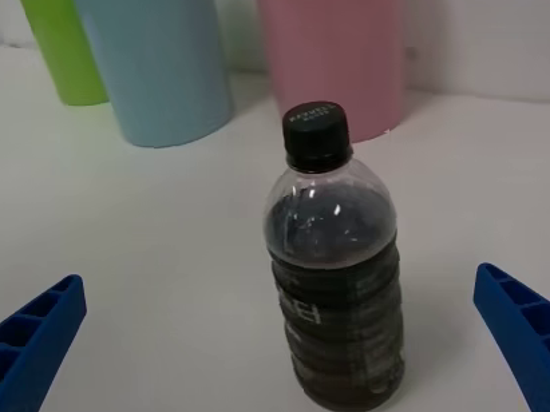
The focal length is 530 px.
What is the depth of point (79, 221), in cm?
51.5
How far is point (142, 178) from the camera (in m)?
0.570
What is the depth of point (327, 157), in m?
0.239
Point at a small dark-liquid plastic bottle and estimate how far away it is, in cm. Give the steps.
Location: (333, 264)
Edges: (270, 263), (398, 252)
Size in the image = √((398 - 270)² + (263 - 252)²) = 128 px
Real size ≈ 6.5 cm
Depth = focal length · real size / size in the image = 530 · 6.5 / 128 = 26.9 cm
